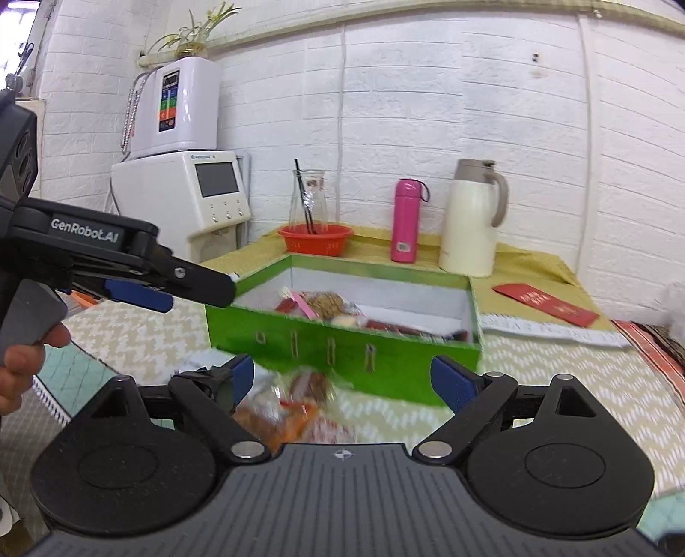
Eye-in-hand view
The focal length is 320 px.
Give me the depth of the white appliance at (184, 193).
[A] 71.9cm
[B] 457.3cm
[C] 246.8cm
[D] 133.2cm
A
So how far away from us is the surface at (258, 157) in this picture?
[A] 88.4cm
[B] 178.1cm
A
Tell me which of the surface at (348, 332) and the surface at (388, 86) sits nearer to the lens.
[A] the surface at (388, 86)
[B] the surface at (348, 332)
B
How far is the surface at (213, 141) from me, looking through this camera?
[A] 22.7cm
[B] 53.0cm
[C] 81.0cm
[D] 34.7cm
C
Quick one: depth of the surface at (180, 336)?
[A] 87.0cm
[B] 23.8cm
[C] 56.5cm
[D] 36.6cm
D
How far is it from the white appliance at (184, 193) over to the surface at (388, 86)?
[A] 122.6cm
[B] 534.4cm
[C] 255.9cm
[D] 58.7cm
D
What's the distance to the surface at (199, 305) from the camera position?
[A] 74.4cm
[B] 45.6cm
[C] 121.4cm
[D] 198.0cm
B
